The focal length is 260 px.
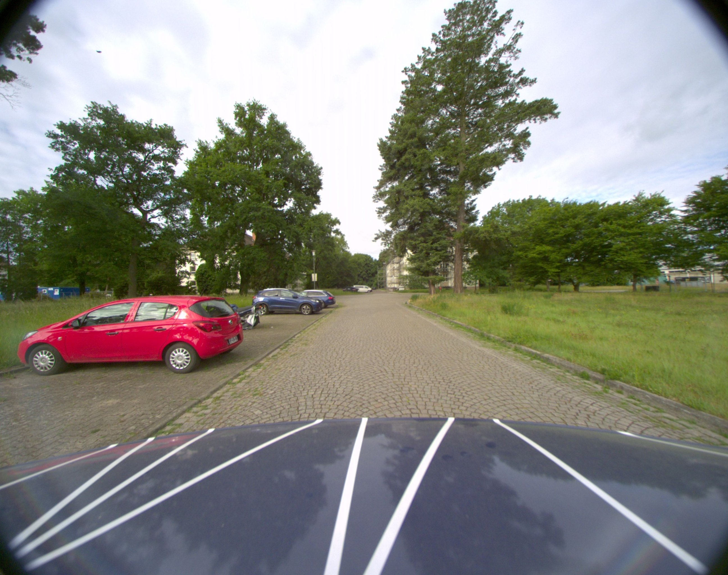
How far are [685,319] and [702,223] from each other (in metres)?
19.2

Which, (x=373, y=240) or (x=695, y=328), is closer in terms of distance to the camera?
(x=695, y=328)

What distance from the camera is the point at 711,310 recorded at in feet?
36.1

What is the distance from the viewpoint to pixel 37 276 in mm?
32657

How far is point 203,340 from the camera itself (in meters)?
4.91

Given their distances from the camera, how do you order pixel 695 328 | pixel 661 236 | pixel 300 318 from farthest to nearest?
pixel 661 236 > pixel 300 318 > pixel 695 328

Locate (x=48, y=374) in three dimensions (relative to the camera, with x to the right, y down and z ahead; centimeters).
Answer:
(-589, 157, 475)

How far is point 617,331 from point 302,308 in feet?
44.4

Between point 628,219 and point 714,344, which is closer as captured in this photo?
point 714,344

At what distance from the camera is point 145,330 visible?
4.82 metres

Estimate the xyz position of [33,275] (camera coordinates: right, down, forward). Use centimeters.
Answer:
(-4221, -190, 3246)

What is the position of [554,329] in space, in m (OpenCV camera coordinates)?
(6.10, 1.26, 8.26)

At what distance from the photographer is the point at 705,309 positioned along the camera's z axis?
11896 millimetres

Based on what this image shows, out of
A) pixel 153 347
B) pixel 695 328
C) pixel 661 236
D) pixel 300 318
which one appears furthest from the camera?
pixel 661 236

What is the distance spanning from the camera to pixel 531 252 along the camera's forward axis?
1221 inches

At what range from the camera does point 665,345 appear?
615cm

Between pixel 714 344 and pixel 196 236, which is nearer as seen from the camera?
pixel 714 344

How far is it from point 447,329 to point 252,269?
2813 cm

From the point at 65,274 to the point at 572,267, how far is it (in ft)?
223

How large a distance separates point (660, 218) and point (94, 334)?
39.3 meters

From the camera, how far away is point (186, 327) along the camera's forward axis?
489 cm

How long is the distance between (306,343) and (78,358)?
4.75 metres

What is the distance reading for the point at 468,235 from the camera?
2247 cm
